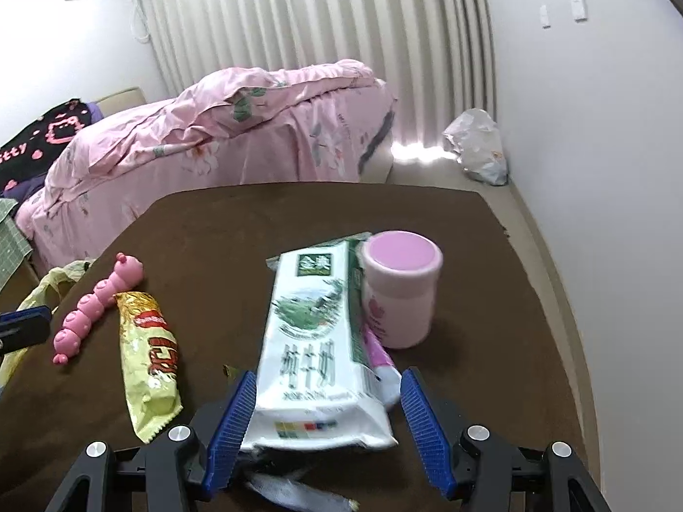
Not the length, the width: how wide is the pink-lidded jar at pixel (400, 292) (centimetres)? My estimate is 4.7 cm.
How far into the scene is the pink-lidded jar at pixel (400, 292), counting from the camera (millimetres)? Estimated at 177 mm.
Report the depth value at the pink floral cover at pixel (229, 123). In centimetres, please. The depth is 43.2 cm.
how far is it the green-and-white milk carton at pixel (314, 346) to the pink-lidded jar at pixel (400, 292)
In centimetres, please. That's roughly 6.0 cm.
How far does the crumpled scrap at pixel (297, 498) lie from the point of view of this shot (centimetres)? 13.1 cm, roughly.
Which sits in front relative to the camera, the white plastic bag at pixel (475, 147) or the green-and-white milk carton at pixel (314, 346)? The green-and-white milk carton is closest.
